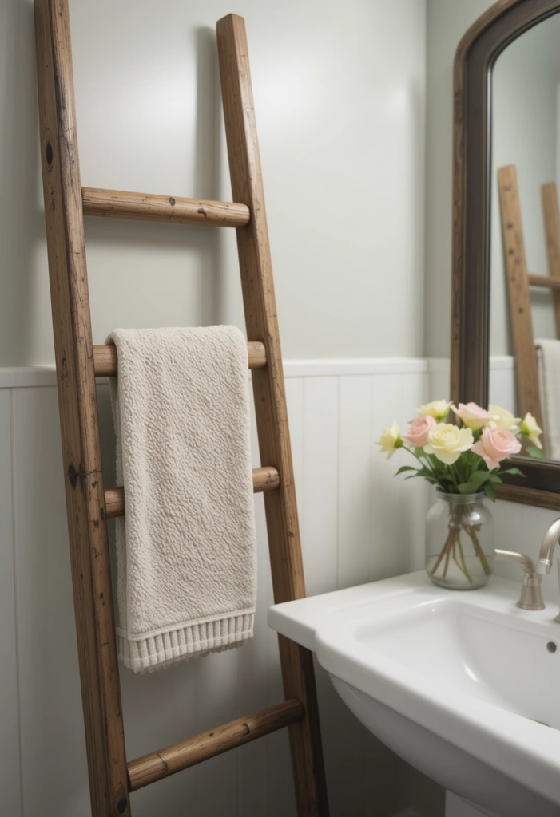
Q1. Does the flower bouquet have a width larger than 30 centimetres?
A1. No.

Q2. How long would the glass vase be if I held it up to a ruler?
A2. Roughly 16 centimetres at its longest.

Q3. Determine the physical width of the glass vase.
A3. Something like 11 centimetres.

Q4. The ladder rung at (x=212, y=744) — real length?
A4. close to 28 centimetres

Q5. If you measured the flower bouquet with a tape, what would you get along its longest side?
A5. I make the flower bouquet about 31 centimetres.

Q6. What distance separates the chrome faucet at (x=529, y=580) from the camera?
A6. The depth is 173 centimetres.

